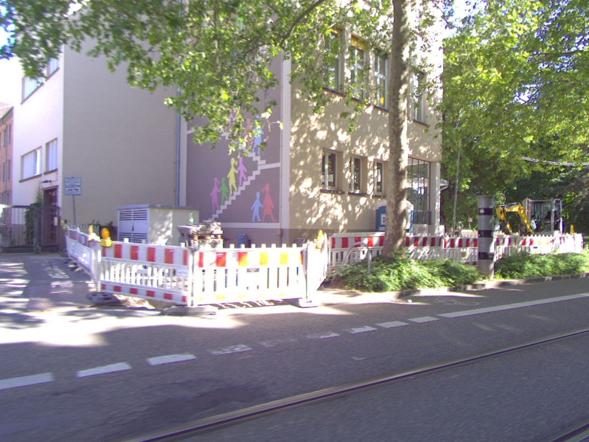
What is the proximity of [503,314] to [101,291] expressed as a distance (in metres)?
7.15

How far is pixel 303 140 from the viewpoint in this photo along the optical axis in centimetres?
1504

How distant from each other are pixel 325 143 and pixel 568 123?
1137cm

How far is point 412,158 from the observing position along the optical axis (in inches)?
914

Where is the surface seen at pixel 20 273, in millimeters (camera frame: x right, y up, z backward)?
(-6992, -1282, -10093)

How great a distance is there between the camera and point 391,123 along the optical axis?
9.49m

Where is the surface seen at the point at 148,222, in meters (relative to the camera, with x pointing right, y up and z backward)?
(-5.08, -0.06, -14.02)

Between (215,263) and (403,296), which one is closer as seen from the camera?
(215,263)

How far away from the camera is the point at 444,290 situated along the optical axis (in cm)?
972

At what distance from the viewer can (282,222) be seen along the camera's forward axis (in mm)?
14547

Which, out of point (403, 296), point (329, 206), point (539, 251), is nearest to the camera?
point (403, 296)

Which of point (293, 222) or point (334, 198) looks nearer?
point (293, 222)

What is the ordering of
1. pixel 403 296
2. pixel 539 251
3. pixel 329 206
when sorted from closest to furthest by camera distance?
pixel 403 296 → pixel 539 251 → pixel 329 206

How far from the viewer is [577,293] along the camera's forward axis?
9.59m

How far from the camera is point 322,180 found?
16.2 metres

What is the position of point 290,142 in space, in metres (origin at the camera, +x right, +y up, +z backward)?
(-0.15, 2.66, -14.52)

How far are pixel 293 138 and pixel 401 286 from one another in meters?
7.16

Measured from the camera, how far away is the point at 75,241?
428 inches

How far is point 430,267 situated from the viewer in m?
10.4

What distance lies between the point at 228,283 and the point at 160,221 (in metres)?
5.62

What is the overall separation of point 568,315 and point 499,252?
6408 millimetres

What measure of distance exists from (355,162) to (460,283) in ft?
29.2

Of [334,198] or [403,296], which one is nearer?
[403,296]
